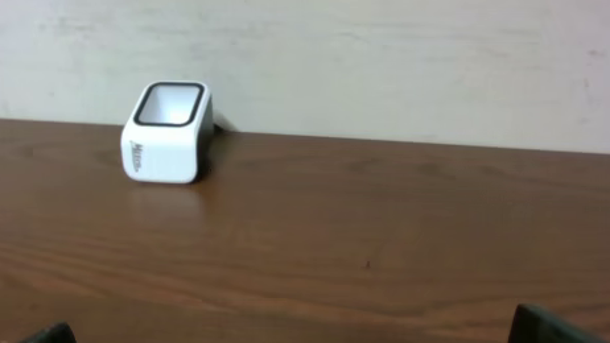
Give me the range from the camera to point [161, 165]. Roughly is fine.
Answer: approx. 477mm
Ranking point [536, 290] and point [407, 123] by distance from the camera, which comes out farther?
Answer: point [407, 123]
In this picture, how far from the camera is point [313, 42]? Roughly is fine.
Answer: approx. 557mm
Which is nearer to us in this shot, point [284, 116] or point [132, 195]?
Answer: point [132, 195]
